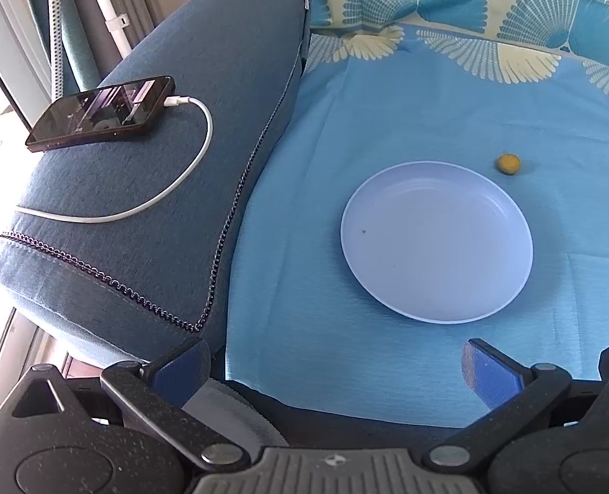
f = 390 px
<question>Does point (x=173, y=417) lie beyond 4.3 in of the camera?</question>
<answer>no</answer>
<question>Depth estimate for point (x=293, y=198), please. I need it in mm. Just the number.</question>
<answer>410</answer>
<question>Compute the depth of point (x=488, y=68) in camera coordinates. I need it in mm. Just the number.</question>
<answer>521</answer>
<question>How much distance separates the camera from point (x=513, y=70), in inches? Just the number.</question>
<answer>20</answer>
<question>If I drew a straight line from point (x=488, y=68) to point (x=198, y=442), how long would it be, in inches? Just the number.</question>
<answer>25</answer>
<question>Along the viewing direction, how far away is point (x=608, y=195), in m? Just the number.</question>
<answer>0.37</answer>
